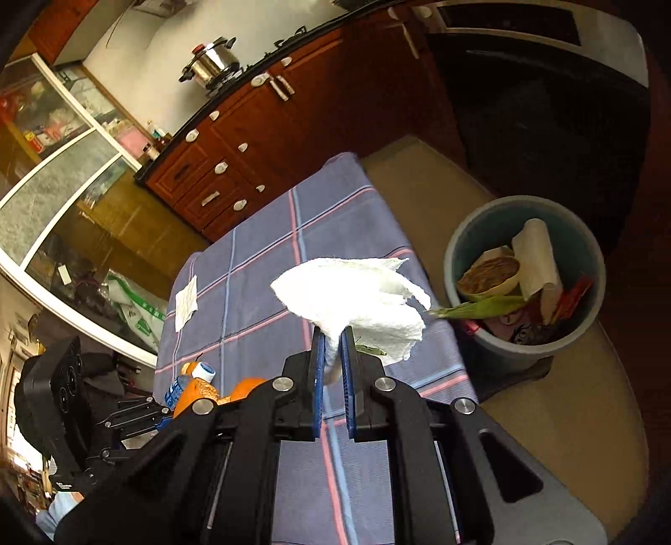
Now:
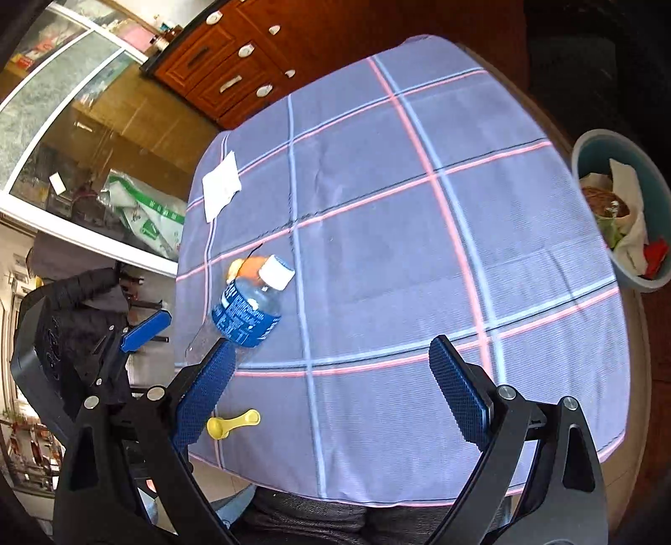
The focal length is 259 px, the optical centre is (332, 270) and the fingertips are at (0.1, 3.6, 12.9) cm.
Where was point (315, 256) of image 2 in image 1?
[231, 365]
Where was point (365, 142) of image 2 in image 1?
[269, 276]
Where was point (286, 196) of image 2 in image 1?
[221, 319]
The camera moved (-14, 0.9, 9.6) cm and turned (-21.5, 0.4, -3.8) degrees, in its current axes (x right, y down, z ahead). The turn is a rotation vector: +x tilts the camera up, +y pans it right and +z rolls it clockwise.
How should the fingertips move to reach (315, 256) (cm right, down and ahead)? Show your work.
In image 1: (231, 365)
Lens distortion: too large to triangulate
Estimated depth ≈ 27.5 cm
Right of the camera = (x - centre x) × depth / focal length = (315 - 332) × 27.5 / 259 = -1.8 cm
Down from the camera = (y - centre y) × depth / focal length = (256 - 270) × 27.5 / 259 = -1.5 cm
From the fingertips = (right, down, depth) - fingertips = (-1.8, -1.5, 27.5) - (0.1, 3.6, 12.9) = (-1.9, -5.1, 14.6) cm
Between the fingers? no
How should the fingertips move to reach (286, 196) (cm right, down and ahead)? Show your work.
In image 1: (221, 319)
Lens distortion: too large to triangulate
Estimated depth ≈ 32.3 cm
Right of the camera ≈ -6.0 cm
Down from the camera ≈ -9.6 cm
From the fingertips = (right, down, depth) - fingertips = (-6.0, -9.6, 32.3) - (0.1, 3.6, 12.9) = (-6.1, -13.2, 19.4) cm
Between the fingers? no
